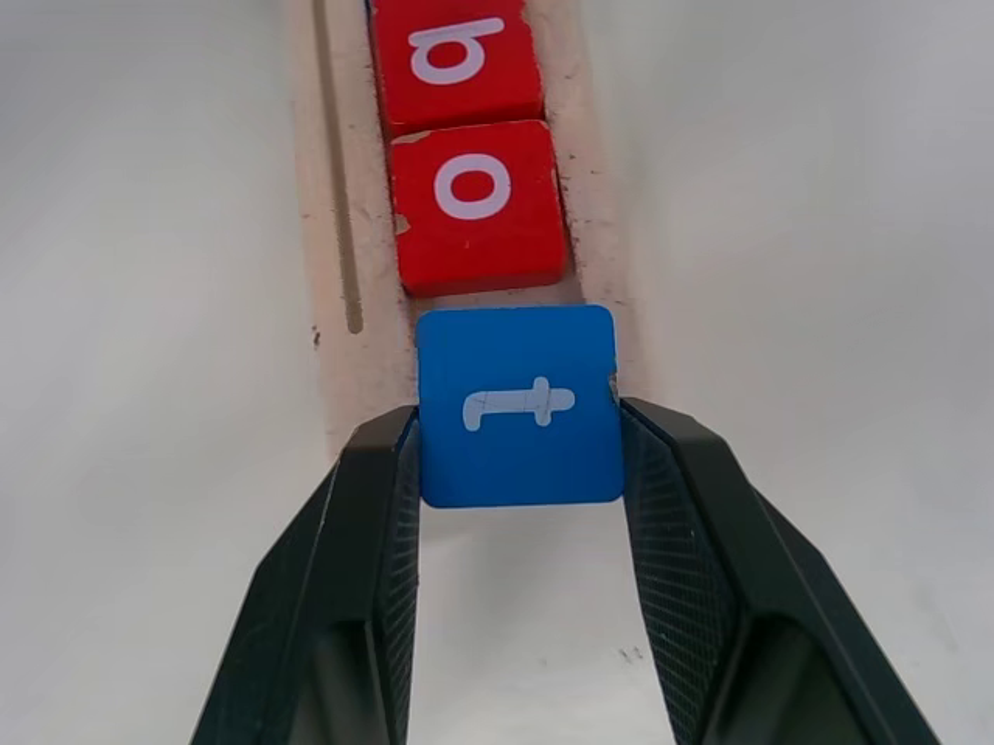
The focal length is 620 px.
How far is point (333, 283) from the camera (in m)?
0.116
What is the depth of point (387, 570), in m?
0.065
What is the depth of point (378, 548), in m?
0.065
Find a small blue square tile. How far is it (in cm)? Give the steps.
Location: (516, 381)
Opposite edges: (420, 410), (615, 402)
Apparent size = sqrt((615 - 420)**2 + (410 - 402)**2) = 195 px
True size ~ 3.0 cm
Depth = focal length * true size / apparent size = 620 * 3.0 / 195 = 9.5 cm
